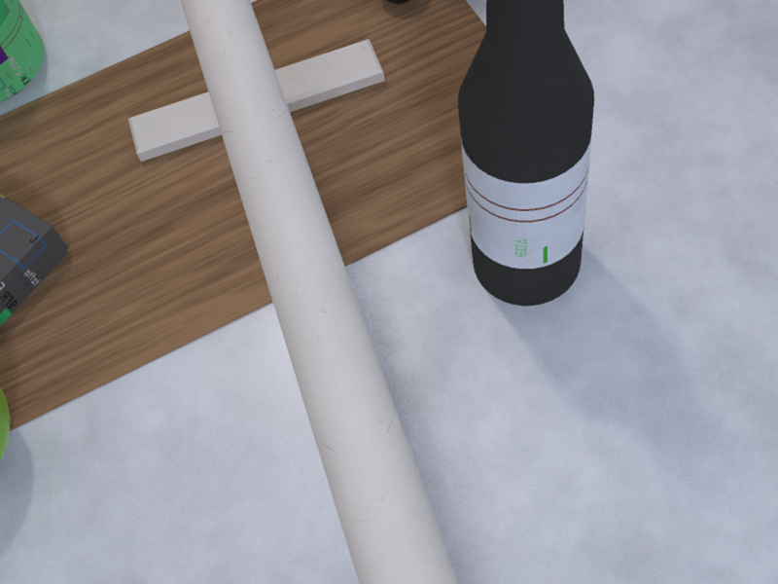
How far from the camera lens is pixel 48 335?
0.583 metres

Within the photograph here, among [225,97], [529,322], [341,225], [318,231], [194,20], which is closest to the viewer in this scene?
[318,231]

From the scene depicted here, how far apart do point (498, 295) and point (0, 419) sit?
0.873ft

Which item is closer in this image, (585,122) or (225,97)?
(225,97)

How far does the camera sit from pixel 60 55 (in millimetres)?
694

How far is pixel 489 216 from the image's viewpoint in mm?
493

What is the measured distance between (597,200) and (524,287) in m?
0.082

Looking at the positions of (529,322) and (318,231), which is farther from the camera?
(529,322)

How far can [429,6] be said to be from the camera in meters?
0.672

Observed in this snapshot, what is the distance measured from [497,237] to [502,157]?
0.068m

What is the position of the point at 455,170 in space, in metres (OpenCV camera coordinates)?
(0.039, -0.072, 0.605)

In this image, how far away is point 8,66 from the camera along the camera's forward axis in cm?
65.6

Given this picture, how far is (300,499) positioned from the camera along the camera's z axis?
0.519m

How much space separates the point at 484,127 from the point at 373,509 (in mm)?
234

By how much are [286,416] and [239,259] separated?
10.3 centimetres

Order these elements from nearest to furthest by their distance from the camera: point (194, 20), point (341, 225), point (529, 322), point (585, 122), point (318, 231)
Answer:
point (318, 231)
point (194, 20)
point (585, 122)
point (529, 322)
point (341, 225)

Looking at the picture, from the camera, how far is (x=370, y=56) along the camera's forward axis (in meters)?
0.641

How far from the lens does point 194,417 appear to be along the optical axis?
21.62 inches

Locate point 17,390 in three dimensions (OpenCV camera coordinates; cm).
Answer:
(-20.6, 5.5, 56.8)

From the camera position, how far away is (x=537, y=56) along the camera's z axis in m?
0.408

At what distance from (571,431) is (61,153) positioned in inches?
14.28

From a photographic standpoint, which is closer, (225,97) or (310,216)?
(310,216)

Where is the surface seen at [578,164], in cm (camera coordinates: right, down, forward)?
(8.5, -5.8, 46.2)
